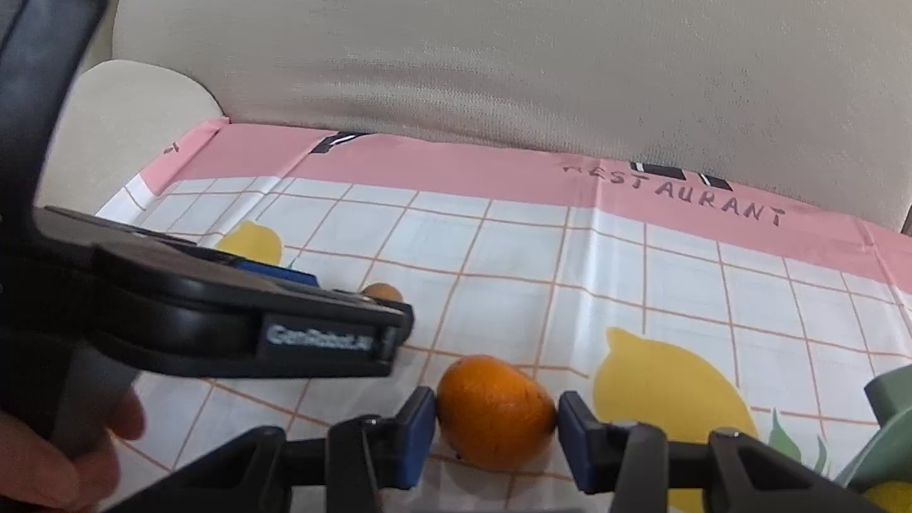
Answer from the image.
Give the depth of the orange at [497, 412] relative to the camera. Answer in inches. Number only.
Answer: 5.2
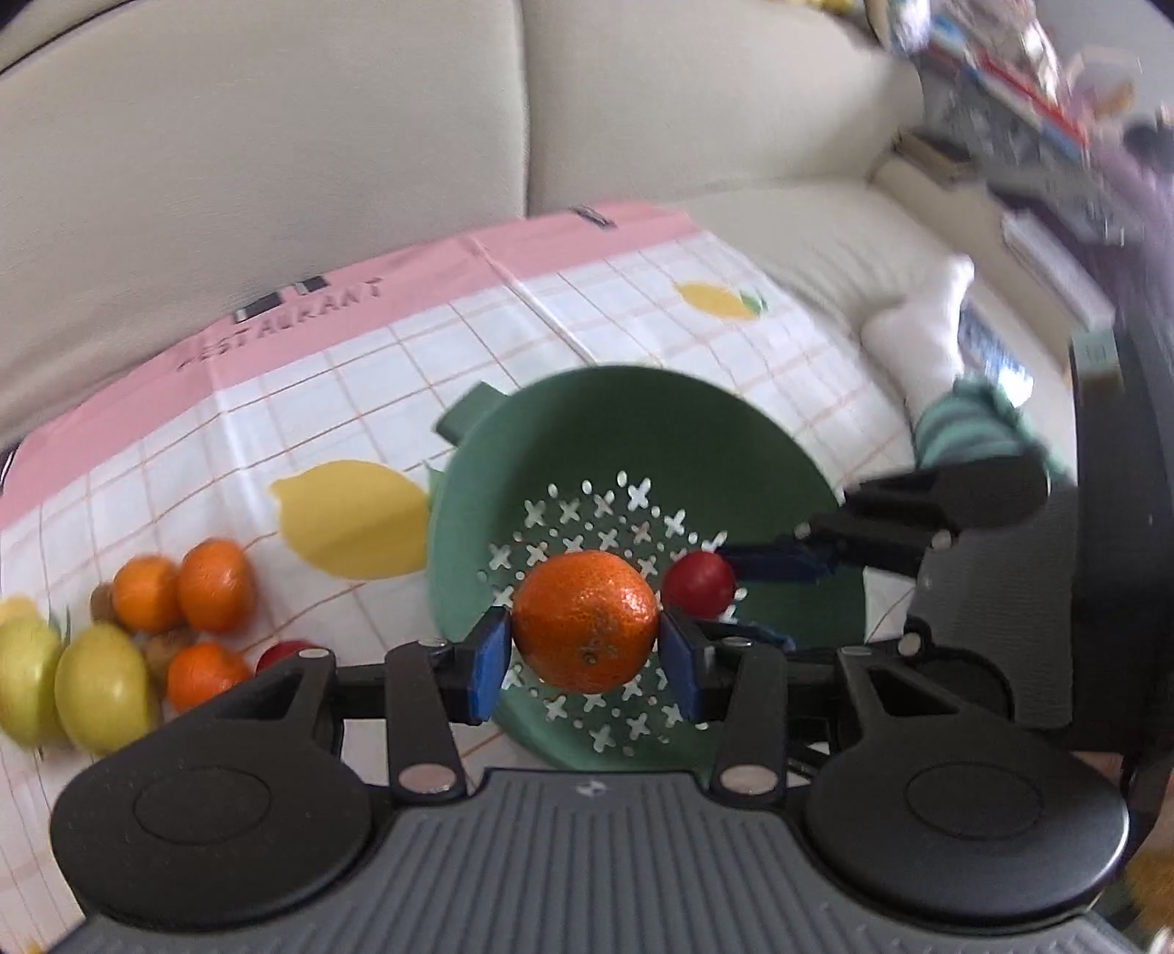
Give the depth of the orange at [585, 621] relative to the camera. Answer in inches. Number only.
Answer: 5.5
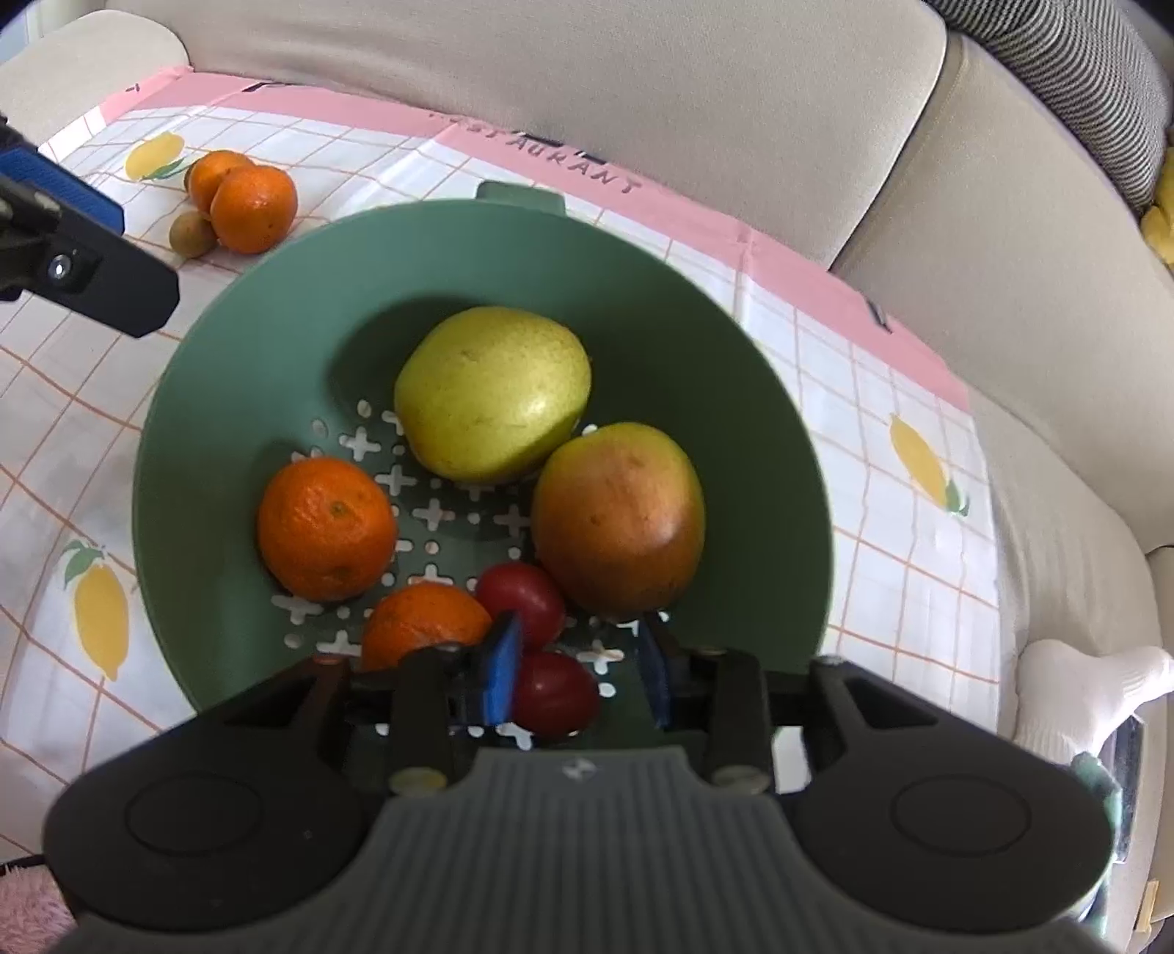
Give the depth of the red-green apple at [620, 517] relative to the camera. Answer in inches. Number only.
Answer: 6.6
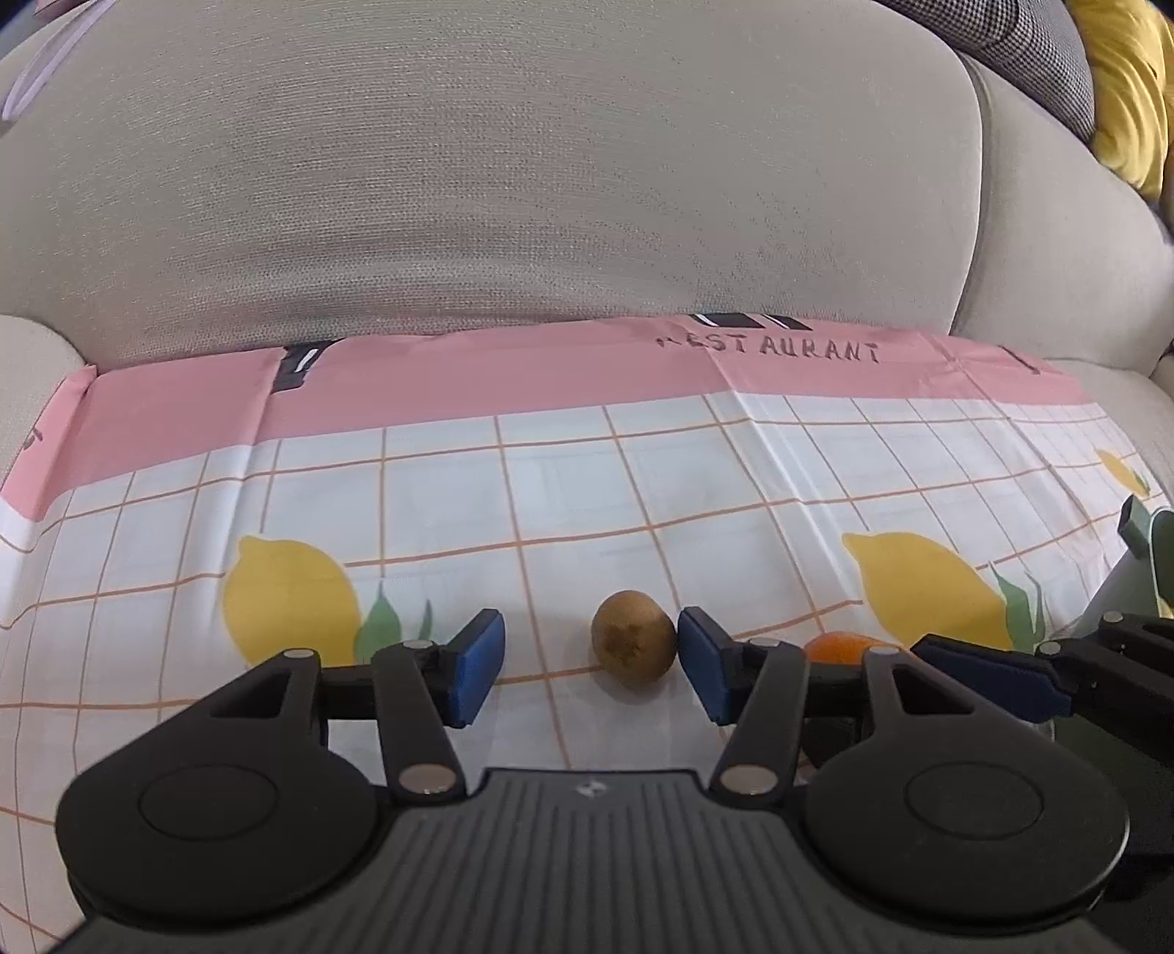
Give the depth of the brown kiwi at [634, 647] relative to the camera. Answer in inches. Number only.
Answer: 5.9
